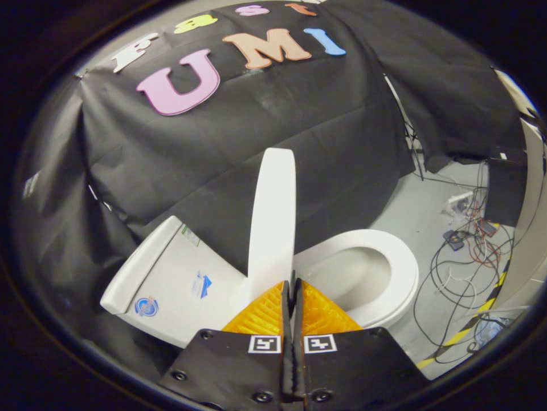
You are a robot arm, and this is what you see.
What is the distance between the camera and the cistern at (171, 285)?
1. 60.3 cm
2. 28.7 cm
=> 2. 28.7 cm
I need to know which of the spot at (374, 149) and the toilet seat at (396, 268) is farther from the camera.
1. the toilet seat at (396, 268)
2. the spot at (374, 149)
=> 2. the spot at (374, 149)
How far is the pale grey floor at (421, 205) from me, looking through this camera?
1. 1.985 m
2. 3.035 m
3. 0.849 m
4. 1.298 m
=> 3. 0.849 m
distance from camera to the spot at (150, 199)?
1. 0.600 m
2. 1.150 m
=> 1. 0.600 m
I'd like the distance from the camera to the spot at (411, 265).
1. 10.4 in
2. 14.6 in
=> 1. 10.4 in
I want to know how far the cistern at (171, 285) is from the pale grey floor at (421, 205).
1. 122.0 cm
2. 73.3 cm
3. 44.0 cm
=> 1. 122.0 cm
